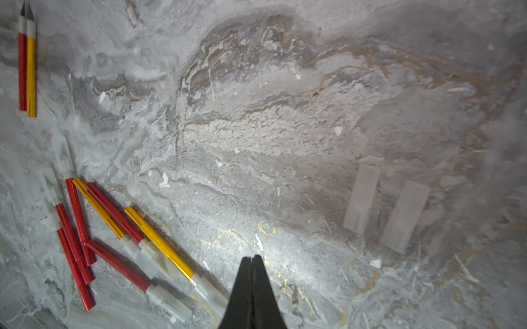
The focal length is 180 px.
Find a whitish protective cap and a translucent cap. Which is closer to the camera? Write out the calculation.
Whitish protective cap: pixel (160, 296), depth ≈ 17.5 cm
Translucent cap: pixel (48, 179), depth ≈ 22.8 cm
Comparison: 17.5 < 22.8
Answer: whitish protective cap
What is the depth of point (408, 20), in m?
0.12
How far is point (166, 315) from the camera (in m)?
0.18
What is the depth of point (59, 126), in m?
0.23
